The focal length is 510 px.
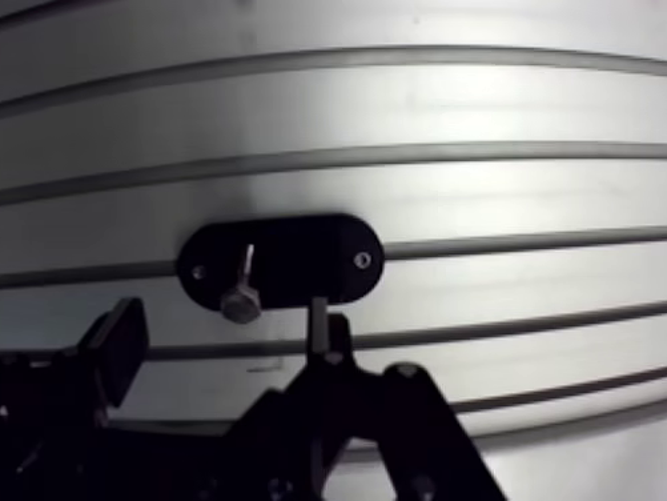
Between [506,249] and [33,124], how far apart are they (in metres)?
0.268

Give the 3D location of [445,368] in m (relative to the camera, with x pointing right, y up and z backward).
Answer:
(0.065, -0.067, -0.284)

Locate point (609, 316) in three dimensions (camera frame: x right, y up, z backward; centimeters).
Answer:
(17.4, -4.0, -28.5)

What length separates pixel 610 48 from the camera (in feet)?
0.776

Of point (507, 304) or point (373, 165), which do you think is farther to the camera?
point (507, 304)

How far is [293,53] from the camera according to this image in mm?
240

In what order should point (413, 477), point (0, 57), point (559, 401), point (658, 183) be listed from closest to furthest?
point (413, 477), point (0, 57), point (658, 183), point (559, 401)

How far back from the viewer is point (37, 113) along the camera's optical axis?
0.235 m

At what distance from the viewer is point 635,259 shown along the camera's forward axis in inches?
10.67

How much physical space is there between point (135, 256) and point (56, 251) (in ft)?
0.161

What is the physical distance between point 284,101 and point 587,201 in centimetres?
17.3

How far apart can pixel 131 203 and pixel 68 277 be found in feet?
0.211

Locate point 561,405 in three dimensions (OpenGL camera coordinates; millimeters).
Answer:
(148, -99, -297)

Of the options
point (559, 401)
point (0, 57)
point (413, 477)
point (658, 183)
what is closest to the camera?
point (413, 477)

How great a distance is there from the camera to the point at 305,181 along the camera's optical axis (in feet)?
0.827

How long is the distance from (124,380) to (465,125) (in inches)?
7.70

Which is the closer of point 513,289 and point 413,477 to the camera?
point 413,477

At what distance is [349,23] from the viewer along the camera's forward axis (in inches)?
9.11

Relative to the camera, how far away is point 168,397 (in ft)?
0.925

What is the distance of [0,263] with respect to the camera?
10.08 inches

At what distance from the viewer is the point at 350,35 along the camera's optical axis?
233mm

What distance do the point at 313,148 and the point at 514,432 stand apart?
0.705 feet

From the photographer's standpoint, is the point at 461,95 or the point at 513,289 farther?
the point at 513,289
